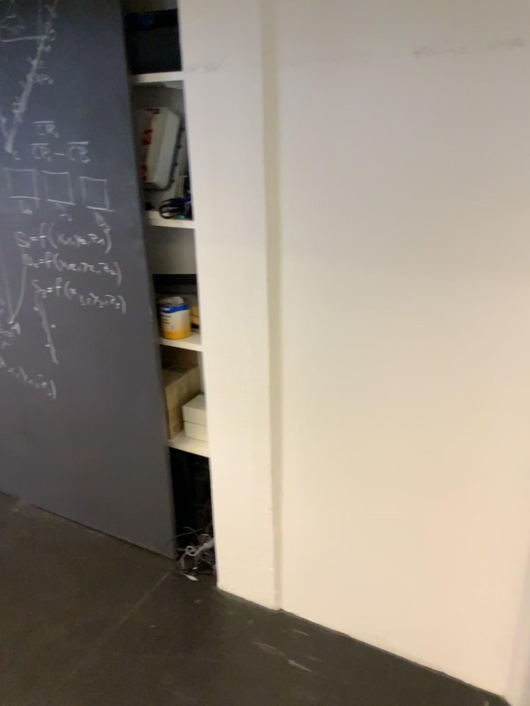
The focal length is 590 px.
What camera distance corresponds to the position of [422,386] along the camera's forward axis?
4.79 feet

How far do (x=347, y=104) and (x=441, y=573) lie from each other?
125 centimetres

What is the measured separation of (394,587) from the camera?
5.62ft

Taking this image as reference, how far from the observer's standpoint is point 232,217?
154 cm

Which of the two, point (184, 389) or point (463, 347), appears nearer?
point (463, 347)

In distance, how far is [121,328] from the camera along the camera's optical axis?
1937mm

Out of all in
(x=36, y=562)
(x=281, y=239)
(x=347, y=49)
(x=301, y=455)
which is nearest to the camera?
(x=347, y=49)

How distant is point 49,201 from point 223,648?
1.53 meters

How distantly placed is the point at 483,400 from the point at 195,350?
1.04 metres

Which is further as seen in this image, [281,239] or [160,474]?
[160,474]

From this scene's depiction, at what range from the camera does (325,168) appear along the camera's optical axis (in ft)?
4.57

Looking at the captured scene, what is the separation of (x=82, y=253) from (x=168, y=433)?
688 mm

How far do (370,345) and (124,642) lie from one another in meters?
1.23

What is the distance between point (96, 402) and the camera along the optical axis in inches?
83.7

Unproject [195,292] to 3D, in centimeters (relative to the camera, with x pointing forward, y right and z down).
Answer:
(192, -22, -17)

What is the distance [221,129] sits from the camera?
57.7 inches

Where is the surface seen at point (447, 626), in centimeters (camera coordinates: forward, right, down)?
(166, 52, 80)

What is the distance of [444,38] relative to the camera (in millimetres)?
1185

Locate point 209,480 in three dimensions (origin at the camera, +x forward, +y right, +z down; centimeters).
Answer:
(191, -18, 44)

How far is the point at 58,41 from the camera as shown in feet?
5.50

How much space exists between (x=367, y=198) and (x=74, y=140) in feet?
3.11

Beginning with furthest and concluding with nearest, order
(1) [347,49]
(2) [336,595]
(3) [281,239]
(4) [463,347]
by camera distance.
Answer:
(2) [336,595], (3) [281,239], (4) [463,347], (1) [347,49]
